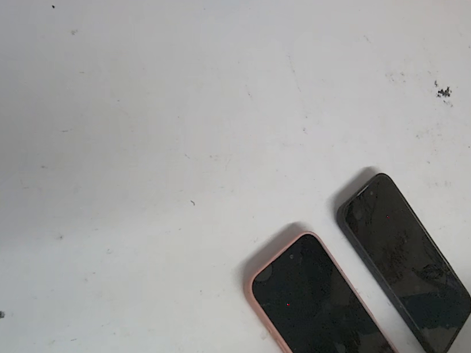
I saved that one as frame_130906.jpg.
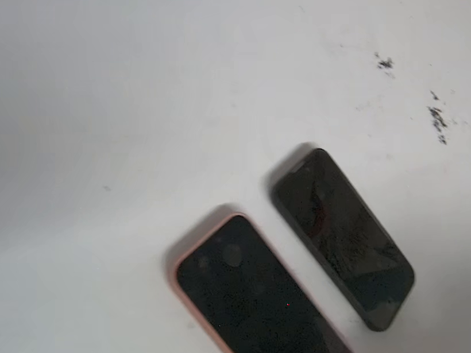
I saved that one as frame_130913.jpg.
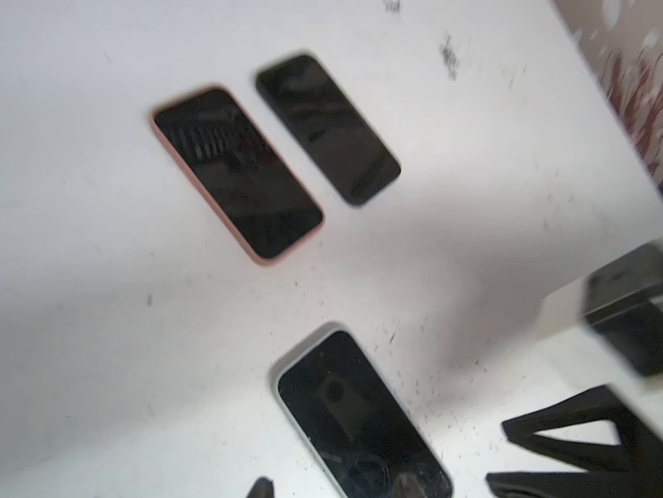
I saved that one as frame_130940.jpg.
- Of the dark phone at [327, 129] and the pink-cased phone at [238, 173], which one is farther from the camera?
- the dark phone
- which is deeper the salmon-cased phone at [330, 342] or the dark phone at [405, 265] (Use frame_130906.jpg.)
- the dark phone
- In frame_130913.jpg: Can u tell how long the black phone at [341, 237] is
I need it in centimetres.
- 14.9 centimeters
